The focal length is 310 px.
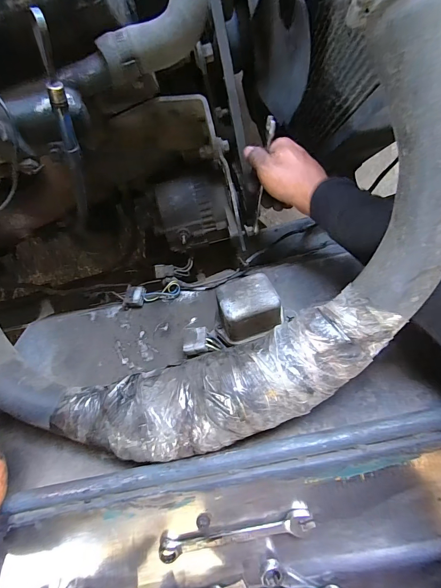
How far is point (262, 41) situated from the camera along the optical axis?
1.488 ft

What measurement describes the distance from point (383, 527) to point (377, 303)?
8.59 inches

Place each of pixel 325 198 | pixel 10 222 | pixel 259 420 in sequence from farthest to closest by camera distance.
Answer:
1. pixel 10 222
2. pixel 325 198
3. pixel 259 420

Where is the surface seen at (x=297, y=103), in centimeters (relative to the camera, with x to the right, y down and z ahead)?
(10.0, -24.9, 41.7)

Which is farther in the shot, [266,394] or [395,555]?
[395,555]

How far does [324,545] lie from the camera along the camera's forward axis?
1.005 feet

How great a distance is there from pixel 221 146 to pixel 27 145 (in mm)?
240

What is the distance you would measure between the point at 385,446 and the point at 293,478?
0.086 meters

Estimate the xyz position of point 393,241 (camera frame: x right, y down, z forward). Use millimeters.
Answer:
(130, -40, 244)

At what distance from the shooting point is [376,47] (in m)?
0.203

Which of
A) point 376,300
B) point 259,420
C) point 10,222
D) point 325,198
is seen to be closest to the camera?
point 376,300

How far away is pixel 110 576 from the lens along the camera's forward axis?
325mm

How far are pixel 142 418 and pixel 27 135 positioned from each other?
11.63 inches

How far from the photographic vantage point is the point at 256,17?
0.437 m

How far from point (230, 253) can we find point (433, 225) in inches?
14.14

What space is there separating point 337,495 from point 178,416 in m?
0.164

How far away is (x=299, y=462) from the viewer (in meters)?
0.287

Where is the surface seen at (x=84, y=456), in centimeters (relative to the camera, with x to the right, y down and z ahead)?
(-14.9, 17.7, 33.6)

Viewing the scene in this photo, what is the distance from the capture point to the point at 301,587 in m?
0.298

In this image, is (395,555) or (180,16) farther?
(395,555)

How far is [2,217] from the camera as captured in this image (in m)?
0.400

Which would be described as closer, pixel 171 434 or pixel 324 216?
pixel 171 434

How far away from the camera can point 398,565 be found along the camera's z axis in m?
0.304
